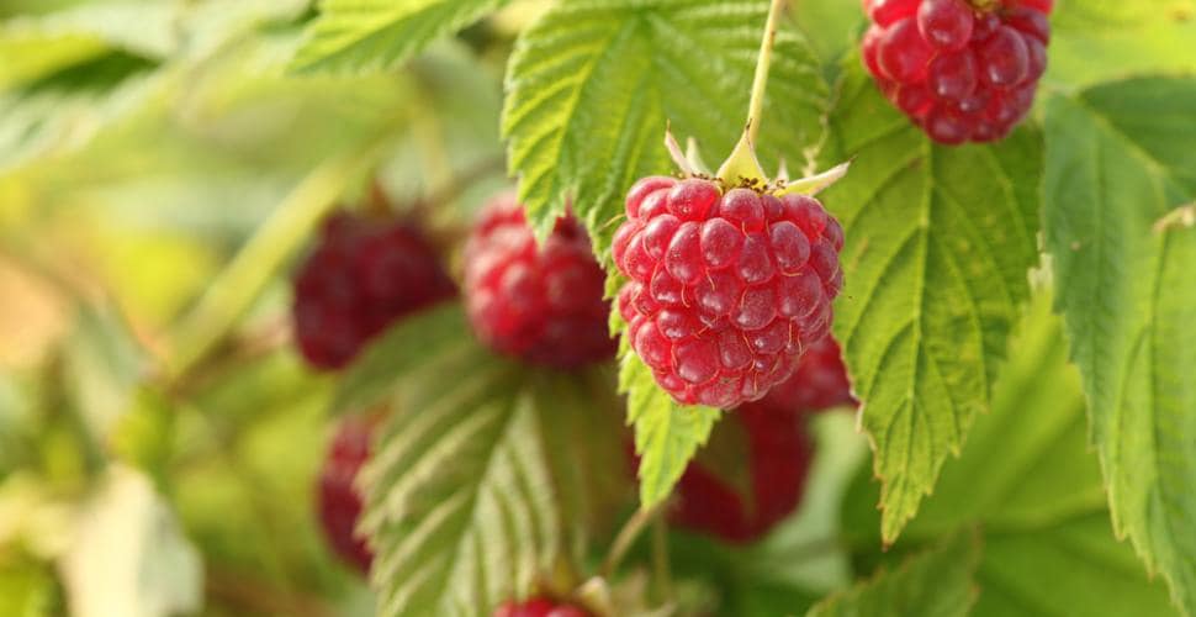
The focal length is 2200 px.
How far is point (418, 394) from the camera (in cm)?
26.7
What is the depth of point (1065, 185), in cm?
22.3
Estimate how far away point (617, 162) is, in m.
0.21
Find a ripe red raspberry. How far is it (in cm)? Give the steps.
Pixel: (724, 285)
Opposite edges: (655, 177), (783, 379)
Apparent size = sqrt((783 - 655)^2 + (379 - 177)^2) = 239 px
True size ≈ 2.1 cm
Distance = focal length * true size / apparent size = 2200 * 2.1 / 239 = 19.3 cm
